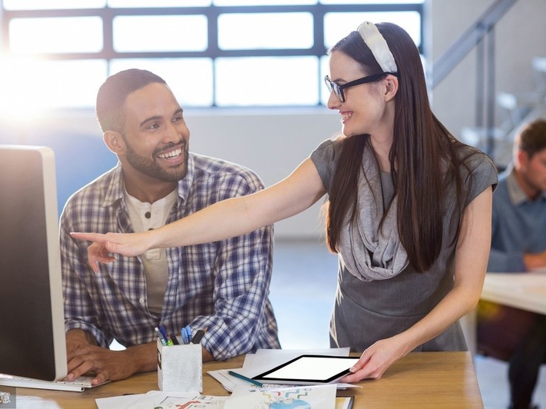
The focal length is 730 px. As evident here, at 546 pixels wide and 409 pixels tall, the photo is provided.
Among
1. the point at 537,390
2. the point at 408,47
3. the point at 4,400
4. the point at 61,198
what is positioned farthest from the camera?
the point at 537,390

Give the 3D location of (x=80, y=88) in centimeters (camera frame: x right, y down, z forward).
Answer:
(-210, -126, 793)

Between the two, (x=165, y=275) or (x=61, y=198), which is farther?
(x=61, y=198)

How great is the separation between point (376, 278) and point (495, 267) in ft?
4.83

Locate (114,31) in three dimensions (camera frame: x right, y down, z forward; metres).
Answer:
(-1.69, -1.85, 7.81)

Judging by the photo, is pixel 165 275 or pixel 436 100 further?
pixel 436 100

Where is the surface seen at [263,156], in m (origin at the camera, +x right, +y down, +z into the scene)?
(-0.10, -0.51, 7.67)

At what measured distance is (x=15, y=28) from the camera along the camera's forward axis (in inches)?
311

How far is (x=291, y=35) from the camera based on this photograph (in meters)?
7.72

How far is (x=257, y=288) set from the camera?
5.63 feet

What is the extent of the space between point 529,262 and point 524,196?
398 mm

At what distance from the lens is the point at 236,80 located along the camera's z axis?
7.84 metres

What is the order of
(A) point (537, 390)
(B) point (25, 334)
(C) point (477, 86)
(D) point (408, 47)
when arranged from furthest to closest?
1. (C) point (477, 86)
2. (A) point (537, 390)
3. (D) point (408, 47)
4. (B) point (25, 334)

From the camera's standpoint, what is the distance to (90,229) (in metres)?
1.89

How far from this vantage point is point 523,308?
2585 mm

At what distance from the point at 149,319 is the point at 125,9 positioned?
21.2 feet

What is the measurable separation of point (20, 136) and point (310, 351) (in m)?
2.03

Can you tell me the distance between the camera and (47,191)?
3.48ft

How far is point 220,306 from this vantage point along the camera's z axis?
1.70m

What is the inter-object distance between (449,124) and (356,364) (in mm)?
6422

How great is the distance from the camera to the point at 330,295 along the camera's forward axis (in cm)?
534

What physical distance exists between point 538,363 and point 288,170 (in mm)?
4858

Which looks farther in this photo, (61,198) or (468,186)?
(61,198)
